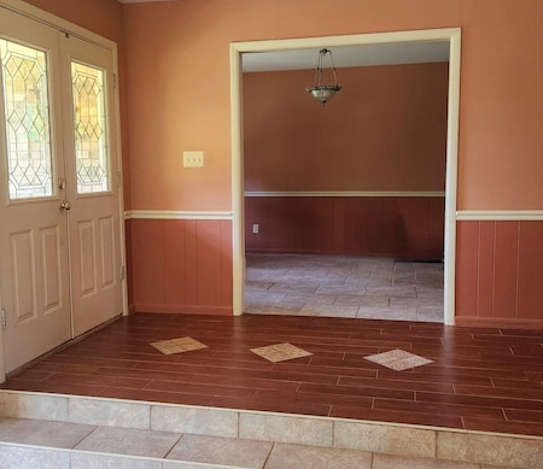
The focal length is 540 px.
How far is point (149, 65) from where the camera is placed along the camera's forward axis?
397 centimetres

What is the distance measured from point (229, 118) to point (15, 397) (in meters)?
2.29

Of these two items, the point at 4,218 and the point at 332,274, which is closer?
the point at 4,218

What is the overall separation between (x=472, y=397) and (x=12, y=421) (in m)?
2.22

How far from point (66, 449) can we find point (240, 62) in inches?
111

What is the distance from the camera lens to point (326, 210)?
22.7 feet

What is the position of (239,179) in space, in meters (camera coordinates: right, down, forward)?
(-0.24, -0.41, 3.95)

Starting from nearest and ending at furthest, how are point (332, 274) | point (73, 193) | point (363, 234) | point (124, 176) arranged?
1. point (73, 193)
2. point (124, 176)
3. point (332, 274)
4. point (363, 234)

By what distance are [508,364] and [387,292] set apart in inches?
70.9

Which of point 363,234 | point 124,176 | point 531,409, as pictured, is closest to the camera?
point 531,409

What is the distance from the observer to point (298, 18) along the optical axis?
3723 millimetres

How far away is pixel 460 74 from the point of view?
360cm

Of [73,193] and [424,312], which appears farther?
[424,312]

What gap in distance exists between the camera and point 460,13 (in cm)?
355

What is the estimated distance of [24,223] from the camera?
293 centimetres

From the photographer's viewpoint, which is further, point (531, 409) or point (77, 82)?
point (77, 82)

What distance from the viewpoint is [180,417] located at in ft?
8.24

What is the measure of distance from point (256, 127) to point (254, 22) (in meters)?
3.26

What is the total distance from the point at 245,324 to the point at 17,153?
1872mm

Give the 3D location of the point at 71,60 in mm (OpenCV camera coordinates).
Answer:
(-1262, -1098, 3302)

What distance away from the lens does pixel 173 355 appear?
3.19 meters

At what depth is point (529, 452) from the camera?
7.36 ft

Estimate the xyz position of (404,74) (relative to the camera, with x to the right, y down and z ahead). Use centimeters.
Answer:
(161, -195, 655)
